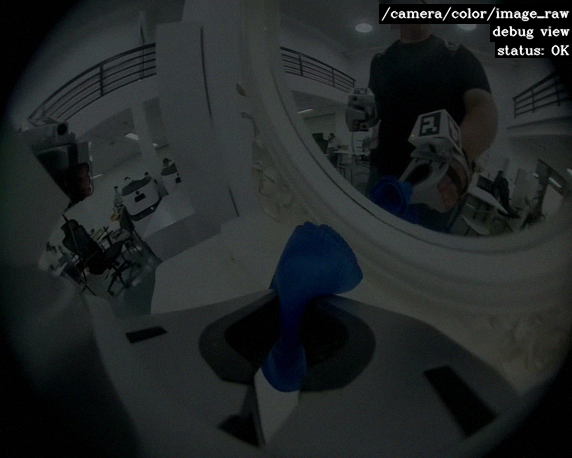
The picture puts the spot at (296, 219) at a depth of 27 cm.
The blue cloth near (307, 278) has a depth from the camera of 9 cm.
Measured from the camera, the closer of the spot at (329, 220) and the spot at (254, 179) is the spot at (329, 220).
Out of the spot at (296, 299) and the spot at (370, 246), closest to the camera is the spot at (296, 299).
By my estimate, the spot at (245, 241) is 31 cm from the camera.
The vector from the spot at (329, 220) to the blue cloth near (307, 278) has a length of 11 cm.
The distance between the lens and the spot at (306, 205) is 21 cm.
